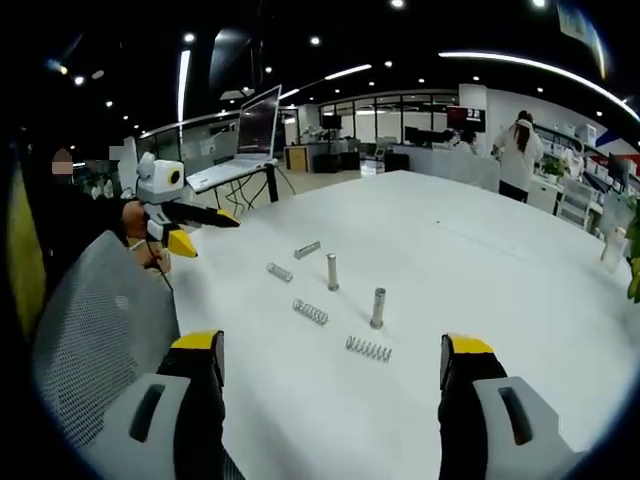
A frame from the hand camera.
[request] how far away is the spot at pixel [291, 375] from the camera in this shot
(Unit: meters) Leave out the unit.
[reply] 0.190
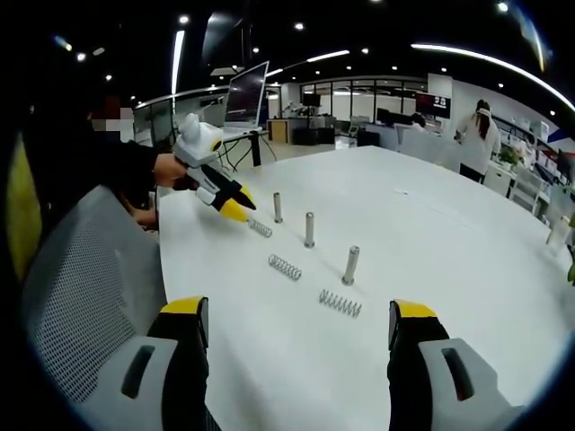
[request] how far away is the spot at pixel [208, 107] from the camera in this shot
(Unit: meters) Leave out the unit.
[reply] 4.429
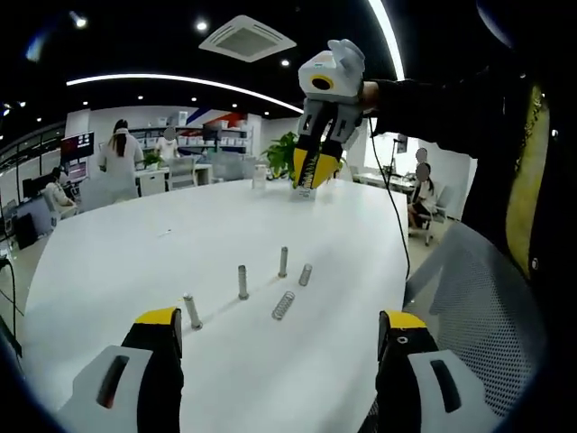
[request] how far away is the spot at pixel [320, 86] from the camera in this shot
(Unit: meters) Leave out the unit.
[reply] 0.186
